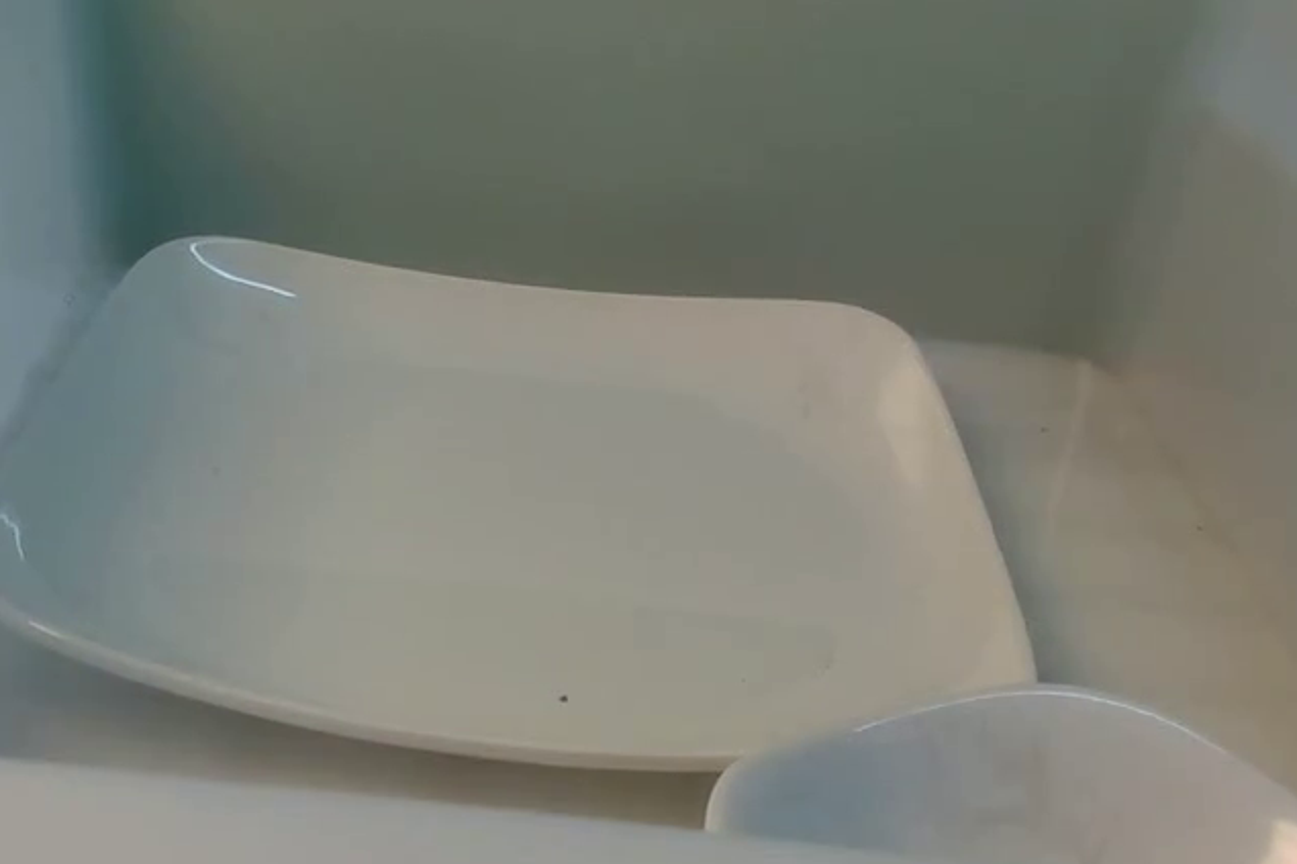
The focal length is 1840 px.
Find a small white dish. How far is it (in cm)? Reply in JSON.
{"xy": [548, 525], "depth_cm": 47.8}
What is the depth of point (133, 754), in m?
0.385
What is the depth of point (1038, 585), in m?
0.473
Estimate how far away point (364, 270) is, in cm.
61.4
